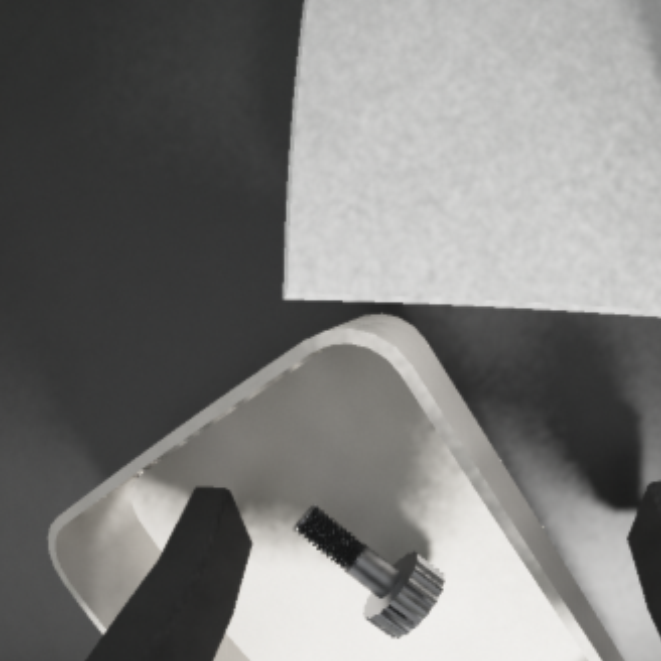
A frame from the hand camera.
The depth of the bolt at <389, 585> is 102 millimeters.
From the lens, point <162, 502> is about 128 millimeters away.
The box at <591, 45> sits 52 millimeters from the camera.
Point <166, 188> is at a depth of 122 millimeters.
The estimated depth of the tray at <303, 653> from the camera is 124 millimeters.
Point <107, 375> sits 131 millimeters from the camera.
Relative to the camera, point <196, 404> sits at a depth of 126 millimeters.
